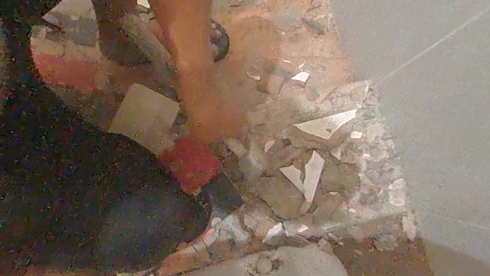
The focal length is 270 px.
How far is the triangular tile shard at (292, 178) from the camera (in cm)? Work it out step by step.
Edge pixels: (279, 168), (303, 193)
Physical size: about 6.6 cm
Apparent size = sqrt((303 - 279)^2 + (193 - 168)^2) = 35 px
Depth = focal length * physical size / apparent size = 270 * 6.6 / 35 = 50.9 cm
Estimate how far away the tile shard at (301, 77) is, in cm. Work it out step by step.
Edge pixels: (291, 77), (306, 81)
Physical size: about 3.6 cm
Apparent size = sqrt((306 - 291)^2 + (81 - 77)^2) = 16 px
Depth = focal length * physical size / apparent size = 270 * 3.6 / 16 = 60.8 cm
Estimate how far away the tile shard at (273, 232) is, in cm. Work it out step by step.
Edge pixels: (262, 240), (282, 227)
Physical size: about 4.5 cm
Apparent size = sqrt((282 - 262)^2 + (240 - 227)^2) = 24 px
Depth = focal length * physical size / apparent size = 270 * 4.5 / 24 = 50.6 cm
